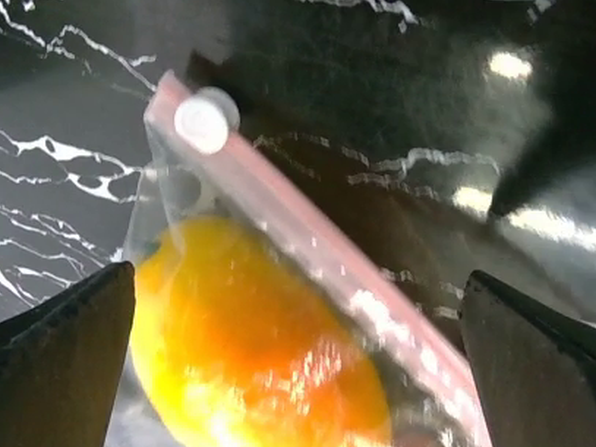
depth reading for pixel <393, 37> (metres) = 0.126
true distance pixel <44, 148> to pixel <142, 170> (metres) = 0.047
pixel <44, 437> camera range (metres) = 0.098
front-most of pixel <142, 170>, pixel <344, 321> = pixel <344, 321>
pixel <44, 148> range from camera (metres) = 0.219
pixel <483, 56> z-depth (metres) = 0.120
